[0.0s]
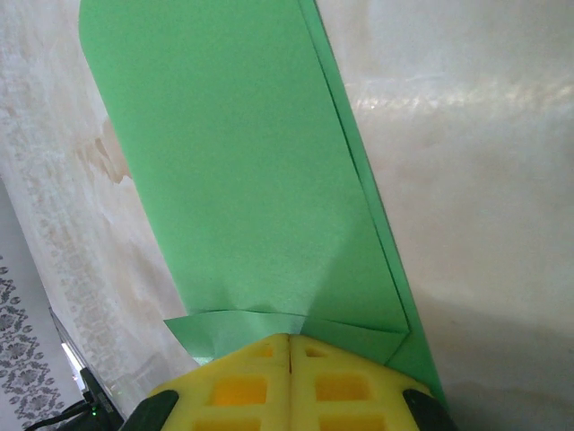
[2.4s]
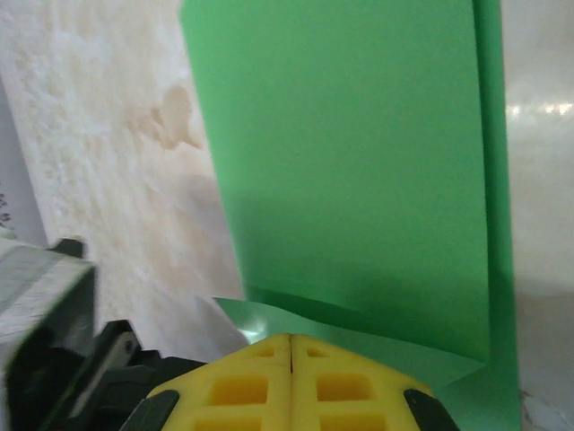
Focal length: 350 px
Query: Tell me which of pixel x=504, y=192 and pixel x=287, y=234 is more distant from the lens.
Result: Pixel x=287, y=234.
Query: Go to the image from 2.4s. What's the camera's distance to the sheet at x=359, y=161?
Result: Approximately 9.1 centimeters.
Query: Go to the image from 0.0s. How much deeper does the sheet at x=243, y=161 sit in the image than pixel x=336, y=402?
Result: Approximately 2.3 centimeters.
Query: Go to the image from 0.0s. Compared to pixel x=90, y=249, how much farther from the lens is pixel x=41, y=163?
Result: Approximately 3.6 centimeters.
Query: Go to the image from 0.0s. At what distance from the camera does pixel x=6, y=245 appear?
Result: Approximately 58.1 centimeters.
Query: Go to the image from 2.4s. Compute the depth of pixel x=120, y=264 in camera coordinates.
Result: Approximately 28.6 centimeters.
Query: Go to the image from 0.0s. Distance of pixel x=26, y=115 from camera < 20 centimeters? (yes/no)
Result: No.
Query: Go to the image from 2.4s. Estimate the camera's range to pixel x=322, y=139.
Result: Approximately 9.8 centimeters.
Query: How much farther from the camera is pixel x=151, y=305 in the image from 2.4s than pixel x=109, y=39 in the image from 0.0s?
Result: 13.8 centimeters.
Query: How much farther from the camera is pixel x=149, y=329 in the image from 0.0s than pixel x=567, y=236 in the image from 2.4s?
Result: 13.0 centimeters.
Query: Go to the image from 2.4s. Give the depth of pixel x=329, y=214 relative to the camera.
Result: Approximately 10.2 centimeters.
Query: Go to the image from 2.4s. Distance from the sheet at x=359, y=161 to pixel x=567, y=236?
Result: Approximately 4.6 centimeters.
